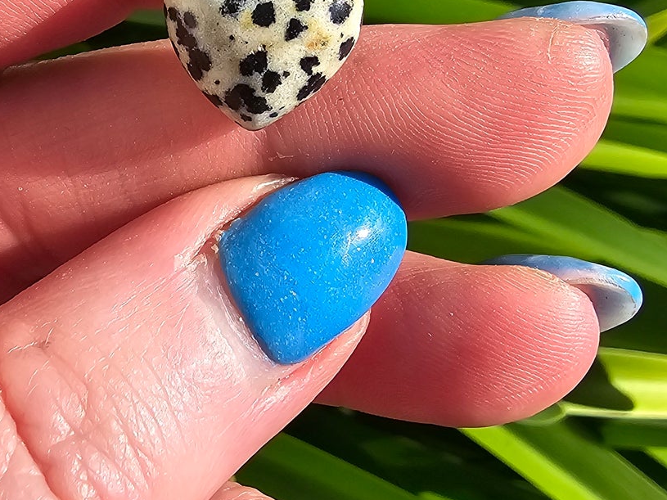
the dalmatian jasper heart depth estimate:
10cm.
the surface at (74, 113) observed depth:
12cm.
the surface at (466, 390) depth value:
12cm.
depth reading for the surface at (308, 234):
10cm.
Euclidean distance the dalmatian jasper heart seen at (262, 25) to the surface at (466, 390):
4cm.
